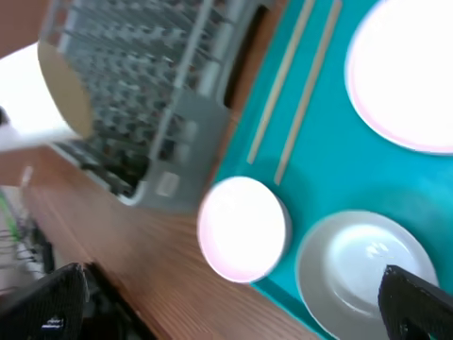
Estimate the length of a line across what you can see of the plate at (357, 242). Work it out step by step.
Real span ≈ 12.0 cm
Edges: (315, 318), (401, 227)
Apparent span = √((401 − 315)² + (318 − 227)²) = 125 px
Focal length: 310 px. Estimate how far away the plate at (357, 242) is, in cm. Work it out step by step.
Depth = focal length × real span / apparent span = 310 × 12.0 / 125 = 29.8 cm
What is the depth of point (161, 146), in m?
0.386
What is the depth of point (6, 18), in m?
0.672
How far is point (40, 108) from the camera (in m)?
0.216
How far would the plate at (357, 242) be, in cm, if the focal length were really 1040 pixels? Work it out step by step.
Depth = focal length × real span / apparent span = 1040 × 12.0 / 125 = 99.8 cm
